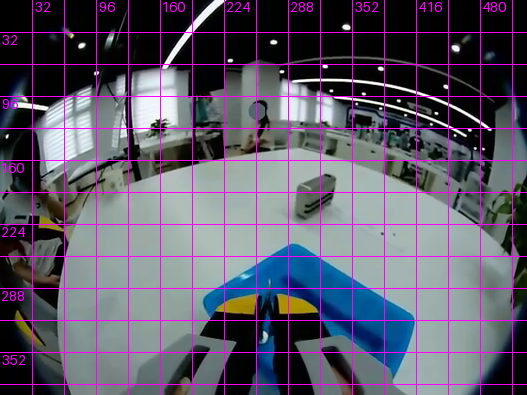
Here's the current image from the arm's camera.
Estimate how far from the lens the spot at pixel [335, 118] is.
From the lens, the spot at pixel [335, 118] is about 18.1ft away.
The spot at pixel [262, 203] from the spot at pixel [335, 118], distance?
The real-world distance between the spot at pixel [262, 203] and the spot at pixel [335, 118] is approximately 22.0ft.
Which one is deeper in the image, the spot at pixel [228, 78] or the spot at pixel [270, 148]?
Looking at the spot at pixel [270, 148] and the spot at pixel [228, 78], the one further back is the spot at pixel [228, 78].
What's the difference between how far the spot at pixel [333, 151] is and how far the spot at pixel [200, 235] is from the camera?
The extra depth of the spot at pixel [333, 151] over the spot at pixel [200, 235] is 7.9ft.
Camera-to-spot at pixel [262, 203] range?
In camera coordinates, the spot at pixel [262, 203] has a depth of 1.3ft.
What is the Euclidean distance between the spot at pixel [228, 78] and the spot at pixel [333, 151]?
From the spot at pixel [228, 78] to the spot at pixel [333, 151] it is 12.0ft.
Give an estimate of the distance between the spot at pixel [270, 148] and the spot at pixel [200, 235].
The real-world distance between the spot at pixel [270, 148] and the spot at pixel [200, 235] is approximately 7.0ft.
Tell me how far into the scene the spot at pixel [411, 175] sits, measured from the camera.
The camera is separated from the spot at pixel [411, 175] by 10.7ft.
